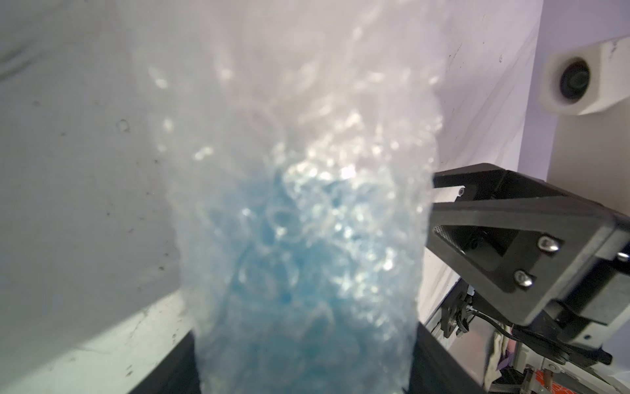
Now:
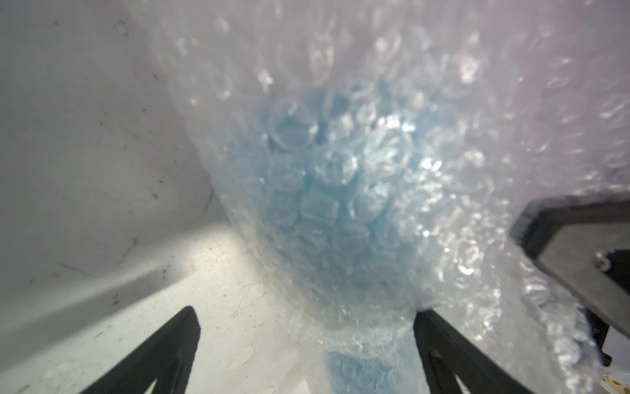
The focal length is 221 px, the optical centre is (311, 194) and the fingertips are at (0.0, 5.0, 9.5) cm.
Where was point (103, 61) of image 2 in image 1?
[108, 158]
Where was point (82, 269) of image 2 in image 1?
[97, 348]
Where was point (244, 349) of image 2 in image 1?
out of view
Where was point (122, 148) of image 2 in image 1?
[127, 232]
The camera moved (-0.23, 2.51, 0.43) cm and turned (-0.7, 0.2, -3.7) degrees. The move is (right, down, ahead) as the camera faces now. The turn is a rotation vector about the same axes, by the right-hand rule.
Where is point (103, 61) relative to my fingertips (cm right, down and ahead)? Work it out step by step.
Match in image 1: (108, 158)
Lens distortion: small
With the camera's turn undone = (108, 158) rotated by (0.7, -0.2, 3.7) degrees = (109, 142)
Disparity in y = 142 − 61 = 81 px
Pixels from centre = 142 − 194 = -52 px
Depth = (focal length × move down − pixels from centre × move ahead) ÷ disparity = (221 × 2.51 − (-52) × 0.43) ÷ 81 = (554.71 − (-22.36)) ÷ 81 = 577.07 ÷ 81 = 7.1 cm
Right of the camera ≈ -6.7 cm
Down from the camera ≈ -4.0 cm
From the fingertips = (right, down, depth) − fingertips = (-6.7, -4.0, 7.1) − (0.0, 5.0, 9.5) = (-6.7, -9.0, -2.4) cm
Would the fingertips close on that exact spot? no
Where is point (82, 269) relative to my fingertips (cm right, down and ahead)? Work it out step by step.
Match in image 1: (97, 348)
Lens distortion: small
With the camera's turn undone = (97, 348) rotated by (0.7, -0.2, 3.7) degrees = (88, 331)
Disparity in y = 331 − 269 = 62 px
Pixels from centre = 331 − 194 = 137 px
Depth = (focal length × move down − pixels from centre × move ahead) ÷ disparity = (221 × 2.51 − 137 × 0.43) ÷ 62 = (554.71 − 58.91) ÷ 62 = 495.8 ÷ 62 = 8.0 cm
Right of the camera = (x − centre x) × depth ÷ focal length = (82 − 311) × 8.0 ÷ 221 = -8.3 cm
Down from the camera = (y − centre y) × depth ÷ focal length = (269 − 194) × 8.0 ÷ 221 = 2.7 cm
From the fingertips = (right, down, depth) − fingertips = (-8.3, 2.7, 8.0) − (0.0, 5.0, 9.5) = (-8.3, -2.3, -1.5) cm
Would the fingertips close on that exact spot? no
